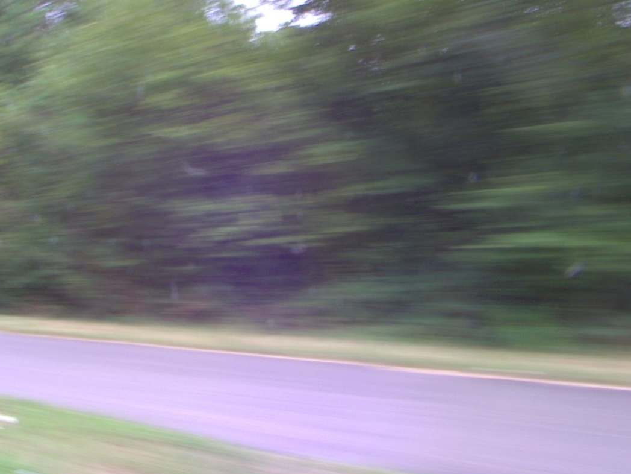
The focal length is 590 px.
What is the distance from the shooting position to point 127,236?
42.5ft

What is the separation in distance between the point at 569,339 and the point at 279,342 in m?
3.87

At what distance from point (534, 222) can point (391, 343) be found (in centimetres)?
231

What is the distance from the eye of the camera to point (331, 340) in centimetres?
831

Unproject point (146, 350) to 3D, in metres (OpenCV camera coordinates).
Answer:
(-2.49, 1.60, 8.38)

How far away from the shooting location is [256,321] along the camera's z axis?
964cm

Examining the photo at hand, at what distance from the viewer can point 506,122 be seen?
30.2 ft

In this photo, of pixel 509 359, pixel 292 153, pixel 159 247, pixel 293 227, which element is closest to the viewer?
pixel 509 359

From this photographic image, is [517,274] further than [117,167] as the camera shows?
No

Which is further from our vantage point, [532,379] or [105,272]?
[105,272]

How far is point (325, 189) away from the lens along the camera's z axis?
10.9 m

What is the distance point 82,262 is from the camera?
1184 cm

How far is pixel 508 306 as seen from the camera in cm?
805

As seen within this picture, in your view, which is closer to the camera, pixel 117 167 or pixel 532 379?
pixel 532 379

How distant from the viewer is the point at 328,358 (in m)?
7.39

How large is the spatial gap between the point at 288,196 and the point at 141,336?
11.4ft

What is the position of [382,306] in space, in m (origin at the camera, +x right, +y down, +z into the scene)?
(1.06, 1.09, 9.75)

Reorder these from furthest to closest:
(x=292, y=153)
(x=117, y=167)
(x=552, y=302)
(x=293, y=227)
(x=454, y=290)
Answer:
(x=117, y=167)
(x=292, y=153)
(x=293, y=227)
(x=454, y=290)
(x=552, y=302)

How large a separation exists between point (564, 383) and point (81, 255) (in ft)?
33.5

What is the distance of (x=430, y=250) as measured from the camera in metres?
12.6

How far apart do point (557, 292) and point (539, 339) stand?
0.79m

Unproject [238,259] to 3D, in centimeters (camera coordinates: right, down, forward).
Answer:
(-133, 37, 994)

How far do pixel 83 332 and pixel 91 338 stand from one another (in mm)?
346
